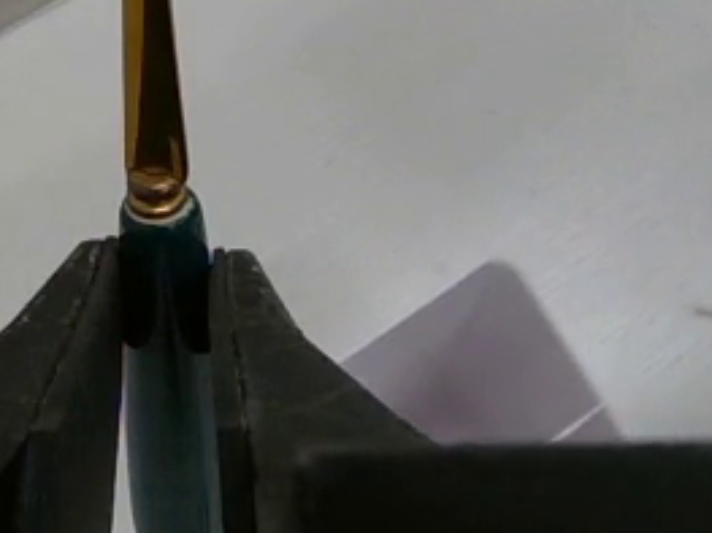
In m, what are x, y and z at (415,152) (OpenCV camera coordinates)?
(0.025, -0.050, 0.465)

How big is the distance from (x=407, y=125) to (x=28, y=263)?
0.574ft

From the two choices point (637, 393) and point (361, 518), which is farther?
point (637, 393)

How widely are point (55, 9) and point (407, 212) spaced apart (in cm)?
19.5

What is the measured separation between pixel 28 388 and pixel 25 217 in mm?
376

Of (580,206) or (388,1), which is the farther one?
(388,1)

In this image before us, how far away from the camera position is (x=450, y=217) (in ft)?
1.49

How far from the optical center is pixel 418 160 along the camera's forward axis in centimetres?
46.4

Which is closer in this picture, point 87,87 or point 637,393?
point 637,393

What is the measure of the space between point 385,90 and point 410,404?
0.584ft

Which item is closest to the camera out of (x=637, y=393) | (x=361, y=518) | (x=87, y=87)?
(x=361, y=518)

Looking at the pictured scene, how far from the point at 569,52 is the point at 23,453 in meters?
0.44

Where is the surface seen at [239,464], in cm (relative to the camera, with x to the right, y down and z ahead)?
(-0.8, 1.4, 7.7)

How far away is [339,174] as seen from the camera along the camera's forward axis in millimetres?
460

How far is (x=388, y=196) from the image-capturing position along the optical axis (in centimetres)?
45.7

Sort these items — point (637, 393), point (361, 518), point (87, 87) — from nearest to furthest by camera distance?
point (361, 518) < point (637, 393) < point (87, 87)

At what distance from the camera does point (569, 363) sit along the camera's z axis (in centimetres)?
31.2

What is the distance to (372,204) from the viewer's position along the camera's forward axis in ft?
1.49

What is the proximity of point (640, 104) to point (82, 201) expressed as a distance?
24.7cm

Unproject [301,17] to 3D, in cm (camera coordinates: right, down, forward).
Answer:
(-2.5, -11.6, 48.8)

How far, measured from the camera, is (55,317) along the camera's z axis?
0.357ft

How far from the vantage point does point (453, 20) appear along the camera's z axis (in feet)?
1.61

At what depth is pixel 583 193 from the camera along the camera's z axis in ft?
1.51
